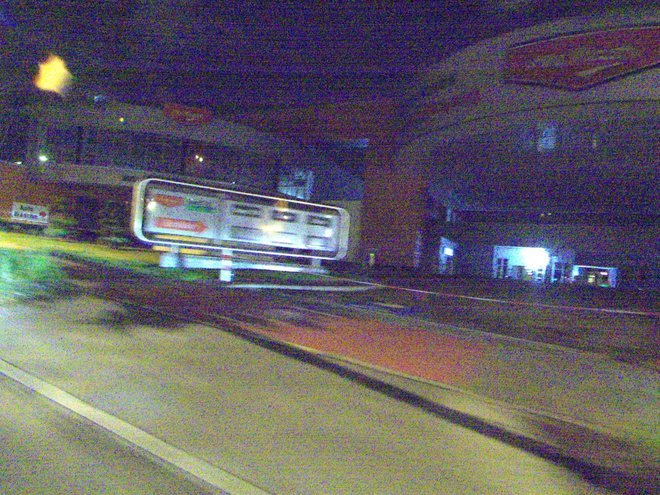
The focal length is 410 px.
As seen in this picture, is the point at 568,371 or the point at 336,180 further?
the point at 336,180

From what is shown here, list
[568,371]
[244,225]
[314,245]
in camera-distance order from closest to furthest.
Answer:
[568,371] → [244,225] → [314,245]

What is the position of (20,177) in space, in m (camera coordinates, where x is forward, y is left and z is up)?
(36.24, 27.28, 5.88)

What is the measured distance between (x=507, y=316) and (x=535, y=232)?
43750 millimetres

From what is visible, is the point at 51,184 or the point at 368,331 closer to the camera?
the point at 368,331

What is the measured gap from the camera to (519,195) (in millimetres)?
48821

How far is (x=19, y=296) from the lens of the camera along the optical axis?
23.3 ft

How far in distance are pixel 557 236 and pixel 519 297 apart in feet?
124

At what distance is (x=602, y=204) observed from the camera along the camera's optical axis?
4942 centimetres

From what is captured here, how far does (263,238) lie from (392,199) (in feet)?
95.5

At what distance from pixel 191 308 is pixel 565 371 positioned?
6440mm

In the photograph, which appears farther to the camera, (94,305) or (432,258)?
(432,258)

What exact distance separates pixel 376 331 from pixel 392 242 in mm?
35744

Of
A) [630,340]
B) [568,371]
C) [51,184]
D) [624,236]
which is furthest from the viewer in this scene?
[624,236]

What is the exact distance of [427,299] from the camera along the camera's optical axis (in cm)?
1299

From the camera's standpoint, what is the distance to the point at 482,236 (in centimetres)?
5220

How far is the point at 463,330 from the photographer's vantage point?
857 cm

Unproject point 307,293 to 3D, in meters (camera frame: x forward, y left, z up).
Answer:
(11.81, 0.65, -1.28)

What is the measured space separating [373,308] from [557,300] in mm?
10030

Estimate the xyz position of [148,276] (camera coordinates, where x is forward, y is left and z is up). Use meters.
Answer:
(12.12, 5.41, -0.82)

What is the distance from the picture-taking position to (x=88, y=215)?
42.2 meters

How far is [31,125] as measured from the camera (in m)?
37.3

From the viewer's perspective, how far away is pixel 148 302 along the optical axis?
781 cm
